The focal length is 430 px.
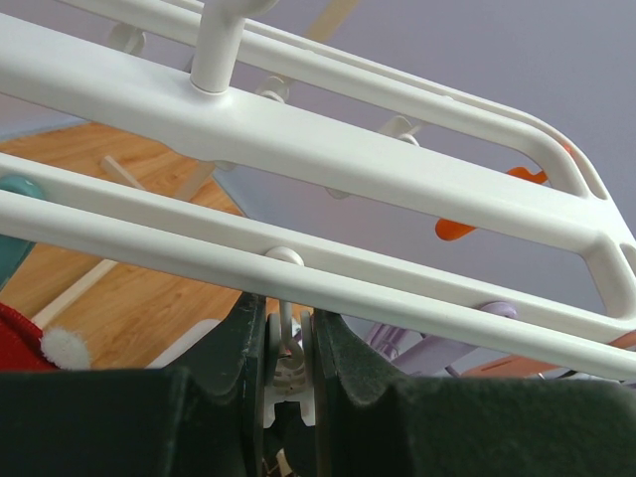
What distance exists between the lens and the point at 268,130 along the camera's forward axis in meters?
0.134

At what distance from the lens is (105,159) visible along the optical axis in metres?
0.688

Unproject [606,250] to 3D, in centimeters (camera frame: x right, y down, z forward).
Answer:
(10.8, 0.5, 16.5)

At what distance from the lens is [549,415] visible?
3.3cm

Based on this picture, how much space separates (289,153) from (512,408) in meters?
0.112

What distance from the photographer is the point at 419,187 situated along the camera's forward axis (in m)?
0.148

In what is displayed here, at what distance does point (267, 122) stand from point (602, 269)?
0.439 feet

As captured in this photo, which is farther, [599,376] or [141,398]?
[599,376]

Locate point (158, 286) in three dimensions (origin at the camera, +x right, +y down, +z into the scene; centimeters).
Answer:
(-24.5, 7.4, 64.3)

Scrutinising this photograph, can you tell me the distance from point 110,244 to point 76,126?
2.376 ft

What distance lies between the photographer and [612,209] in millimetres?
182

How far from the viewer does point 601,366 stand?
131 mm

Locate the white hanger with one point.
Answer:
(362, 149)

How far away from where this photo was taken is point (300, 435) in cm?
36.9

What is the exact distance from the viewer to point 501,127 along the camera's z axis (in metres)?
0.206

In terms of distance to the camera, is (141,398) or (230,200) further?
(230,200)

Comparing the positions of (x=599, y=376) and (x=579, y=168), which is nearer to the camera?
(x=599, y=376)

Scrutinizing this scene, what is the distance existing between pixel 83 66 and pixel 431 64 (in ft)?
2.256
